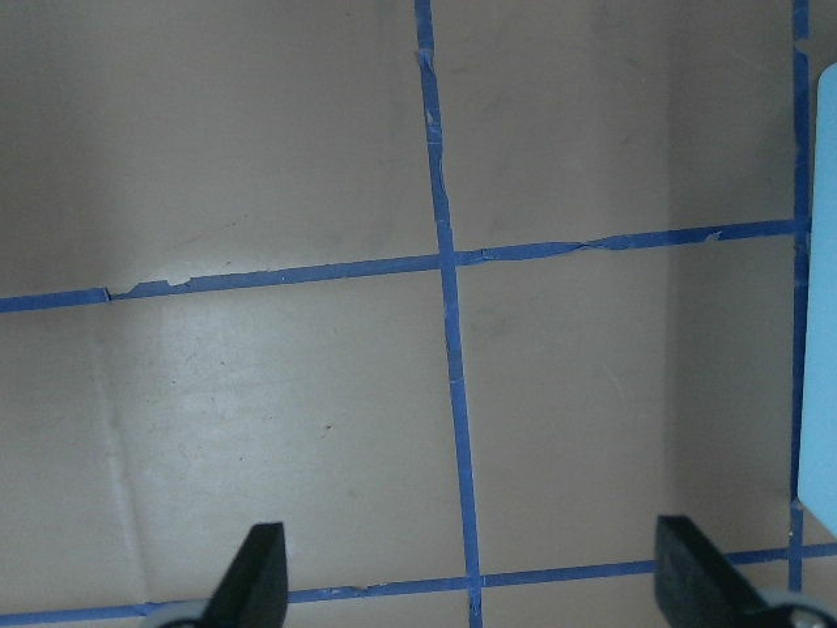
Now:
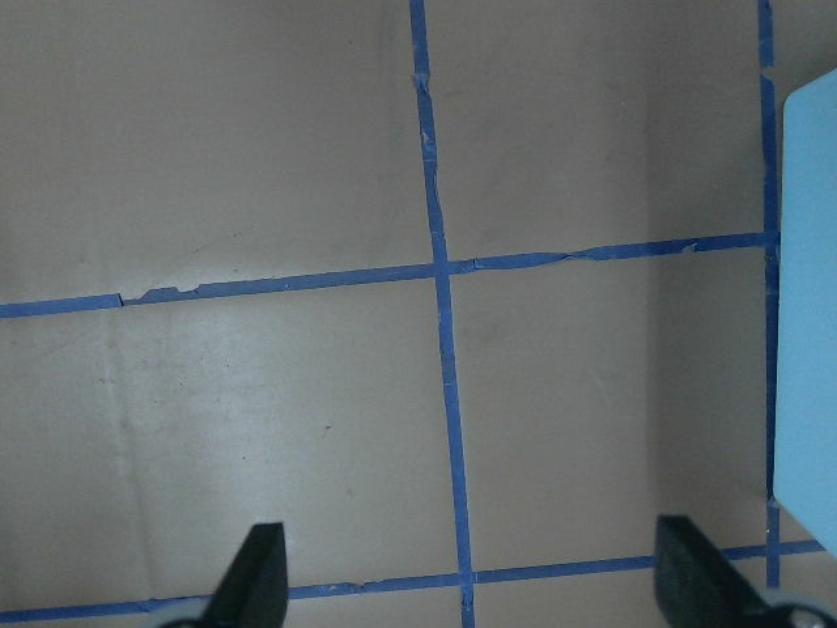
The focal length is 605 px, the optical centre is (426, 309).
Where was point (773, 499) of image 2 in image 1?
[797, 500]
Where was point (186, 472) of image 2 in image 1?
[181, 474]
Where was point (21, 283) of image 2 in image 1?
[3, 277]
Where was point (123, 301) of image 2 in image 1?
[111, 296]
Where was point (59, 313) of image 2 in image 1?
[44, 308]
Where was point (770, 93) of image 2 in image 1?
[804, 68]
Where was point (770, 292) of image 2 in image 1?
[799, 283]
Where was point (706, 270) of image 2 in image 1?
[731, 260]
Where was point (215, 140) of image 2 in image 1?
[204, 123]
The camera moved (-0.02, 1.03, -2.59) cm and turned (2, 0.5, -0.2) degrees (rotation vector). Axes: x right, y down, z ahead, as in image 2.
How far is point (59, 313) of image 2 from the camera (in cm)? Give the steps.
Match in image 1: (44, 308)
Lens distortion: small
Corrected for the turn = (44, 308) rotated by (-2, -0.5, 0.2) degrees = (36, 328)
Parallax in x = 36 − 59 = -23 px
Pixels from centre = 36 − 426 = -390 px
Depth = (focal length × move right − pixels from centre × move ahead) ÷ parallax = (605 × (-0.02) − (-390) × (-2.59)) ÷ (-23) = (-12.1 − 1010.1) ÷ (-23) = -1022.2 ÷ (-23) = 44.4 cm
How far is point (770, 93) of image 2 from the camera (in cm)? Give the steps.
Match in image 1: (804, 68)
Lens distortion: small
Corrected for the turn = (804, 68) rotated by (-2, -0.5, 0.2) degrees = (793, 95)
Parallax in x = 793 − 770 = 23 px
Pixels from centre = 793 − 426 = 367 px
Depth = (focal length × move right − pixels from centre × move ahead) ÷ parallax = (605 × (-0.02) − 367 × (-2.59)) ÷ 23 = (-12.1 − (-950.53)) ÷ 23 = 938.43 ÷ 23 = 40.8 cm
